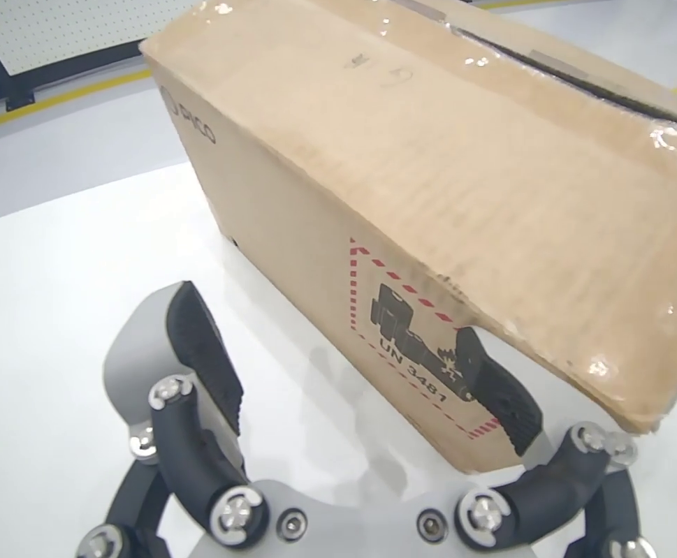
I want to know how far the surface at (x=66, y=295) is from the camera. Report lengths in inches. Answer: 11.7
Of the surface at (x=555, y=23) and the surface at (x=258, y=68), which lies nearer to the camera? Answer: surface at (x=258, y=68)
At what distance from the camera does the surface at (x=480, y=143) appear in inches? Answer: 5.0
How far is the surface at (x=617, y=61) from me, looking through this camera in inches? Answer: 79.3
